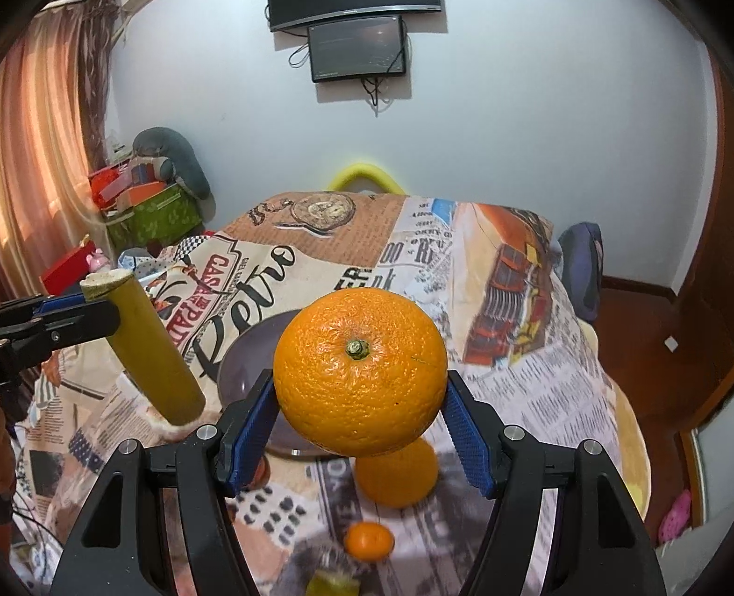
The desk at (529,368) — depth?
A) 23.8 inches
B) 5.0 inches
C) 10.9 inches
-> C
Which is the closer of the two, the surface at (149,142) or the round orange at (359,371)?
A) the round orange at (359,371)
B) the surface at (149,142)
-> A
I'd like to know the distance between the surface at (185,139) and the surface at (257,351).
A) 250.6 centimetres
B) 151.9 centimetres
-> B
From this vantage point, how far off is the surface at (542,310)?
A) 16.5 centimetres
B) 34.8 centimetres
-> B
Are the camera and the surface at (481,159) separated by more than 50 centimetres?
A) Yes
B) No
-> A
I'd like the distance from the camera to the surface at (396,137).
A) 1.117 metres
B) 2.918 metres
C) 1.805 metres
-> A
